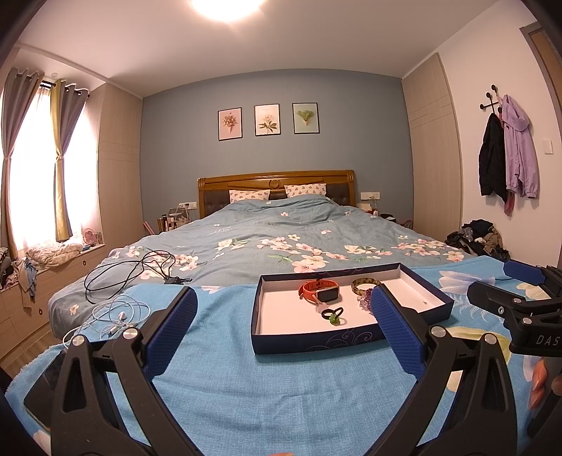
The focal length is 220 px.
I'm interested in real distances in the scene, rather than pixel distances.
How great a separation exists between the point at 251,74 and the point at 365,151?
1.706m

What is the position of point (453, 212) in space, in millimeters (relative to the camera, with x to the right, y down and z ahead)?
(1697, -134, 1660)

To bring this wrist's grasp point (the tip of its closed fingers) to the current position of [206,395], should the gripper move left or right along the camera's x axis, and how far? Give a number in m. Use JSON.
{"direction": "left", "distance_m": 0.079}

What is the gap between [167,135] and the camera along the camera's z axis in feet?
7.707

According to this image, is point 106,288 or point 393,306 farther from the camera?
point 106,288

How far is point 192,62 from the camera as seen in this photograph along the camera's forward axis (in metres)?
1.735

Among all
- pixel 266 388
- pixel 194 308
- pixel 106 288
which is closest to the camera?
pixel 194 308

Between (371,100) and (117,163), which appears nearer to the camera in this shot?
(117,163)

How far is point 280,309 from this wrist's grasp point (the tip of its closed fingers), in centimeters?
23.0

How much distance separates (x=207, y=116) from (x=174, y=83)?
74.9cm

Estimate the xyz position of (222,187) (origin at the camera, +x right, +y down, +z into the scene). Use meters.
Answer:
(-0.694, -0.435, 2.361)

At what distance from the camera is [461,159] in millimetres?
1452

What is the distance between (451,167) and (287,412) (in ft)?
7.744

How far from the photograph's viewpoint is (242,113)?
7.527 feet

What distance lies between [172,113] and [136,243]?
2.077 meters

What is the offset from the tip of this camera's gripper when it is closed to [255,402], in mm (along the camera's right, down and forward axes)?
(-27, 136, 27)

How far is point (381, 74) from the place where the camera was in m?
2.129

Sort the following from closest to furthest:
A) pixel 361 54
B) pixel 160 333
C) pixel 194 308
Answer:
pixel 160 333
pixel 194 308
pixel 361 54

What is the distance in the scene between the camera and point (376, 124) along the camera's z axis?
2276 millimetres

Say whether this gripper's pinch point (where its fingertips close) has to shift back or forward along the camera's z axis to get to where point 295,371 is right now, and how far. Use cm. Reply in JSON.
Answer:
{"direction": "forward", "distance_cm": 7.0}

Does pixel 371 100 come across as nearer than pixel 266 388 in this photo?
No

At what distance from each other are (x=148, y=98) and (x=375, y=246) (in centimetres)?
331.7

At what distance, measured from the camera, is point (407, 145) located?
7.557ft

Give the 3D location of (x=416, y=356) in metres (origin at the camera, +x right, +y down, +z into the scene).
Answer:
(0.047, 0.047, 0.056)

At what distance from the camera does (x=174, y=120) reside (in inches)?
91.00

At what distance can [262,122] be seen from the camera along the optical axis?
2313mm

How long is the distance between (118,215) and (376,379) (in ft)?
9.139
